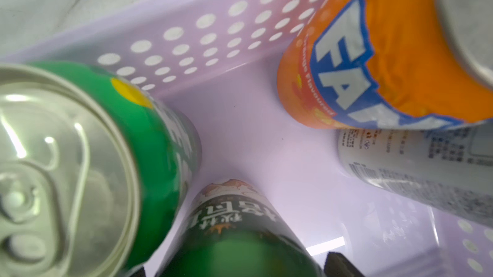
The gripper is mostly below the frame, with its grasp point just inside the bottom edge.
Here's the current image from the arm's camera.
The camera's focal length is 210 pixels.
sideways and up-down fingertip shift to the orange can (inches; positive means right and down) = 1.8, -3.3
